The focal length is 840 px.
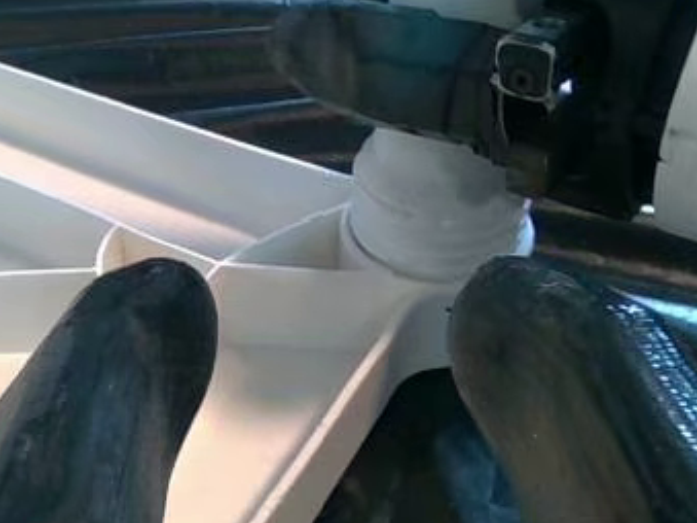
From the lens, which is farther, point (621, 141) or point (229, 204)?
point (229, 204)

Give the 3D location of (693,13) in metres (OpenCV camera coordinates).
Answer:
(0.062, -0.045, 0.155)

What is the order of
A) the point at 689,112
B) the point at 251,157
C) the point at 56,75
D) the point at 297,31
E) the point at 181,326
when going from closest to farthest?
the point at 181,326, the point at 689,112, the point at 297,31, the point at 251,157, the point at 56,75

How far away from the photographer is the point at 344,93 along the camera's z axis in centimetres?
18.4

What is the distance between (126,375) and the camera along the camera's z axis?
7.3 cm

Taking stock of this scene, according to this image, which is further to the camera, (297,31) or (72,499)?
(297,31)

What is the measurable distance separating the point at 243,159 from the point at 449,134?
8.3 cm

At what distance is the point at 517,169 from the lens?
0.17m

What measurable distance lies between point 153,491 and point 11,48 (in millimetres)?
308

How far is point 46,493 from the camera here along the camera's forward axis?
0.06 metres

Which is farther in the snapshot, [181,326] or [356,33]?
[356,33]

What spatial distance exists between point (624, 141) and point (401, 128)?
0.04 metres

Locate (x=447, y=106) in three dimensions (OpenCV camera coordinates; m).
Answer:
(0.020, -0.031, 0.172)

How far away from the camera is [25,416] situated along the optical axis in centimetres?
6.5

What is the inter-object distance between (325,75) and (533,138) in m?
0.05

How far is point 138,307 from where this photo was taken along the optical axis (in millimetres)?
84

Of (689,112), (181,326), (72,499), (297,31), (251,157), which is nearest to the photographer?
(72,499)

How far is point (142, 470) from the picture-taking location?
0.232 ft

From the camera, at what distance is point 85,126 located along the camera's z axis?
0.27 m

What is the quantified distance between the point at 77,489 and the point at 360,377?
12.7 cm

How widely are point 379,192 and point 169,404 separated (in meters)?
0.12

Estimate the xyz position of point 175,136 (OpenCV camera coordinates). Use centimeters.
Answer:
(-5.2, -3.8, 25.1)

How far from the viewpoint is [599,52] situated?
0.16m
